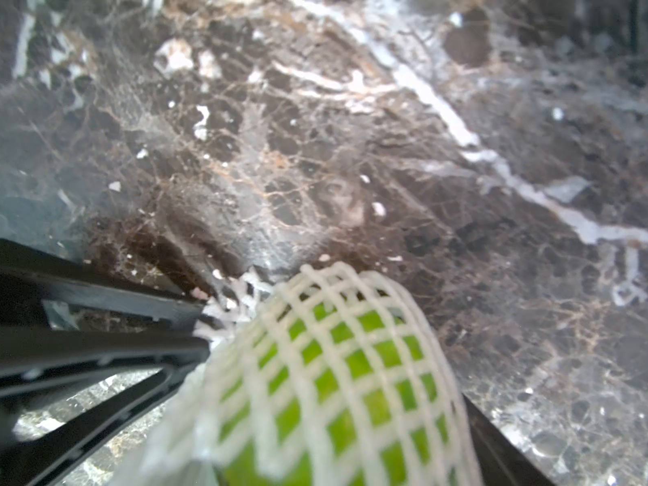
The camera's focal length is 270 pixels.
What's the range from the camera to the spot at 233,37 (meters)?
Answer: 0.107 meters.
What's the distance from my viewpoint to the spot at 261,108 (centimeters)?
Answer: 11.0 centimeters.
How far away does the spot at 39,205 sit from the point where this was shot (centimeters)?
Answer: 13.3 centimeters.
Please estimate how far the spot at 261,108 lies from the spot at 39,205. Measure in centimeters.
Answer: 12.0 centimeters.
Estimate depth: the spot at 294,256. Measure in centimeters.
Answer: 11.7 centimeters.
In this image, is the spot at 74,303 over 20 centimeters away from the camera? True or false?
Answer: False.
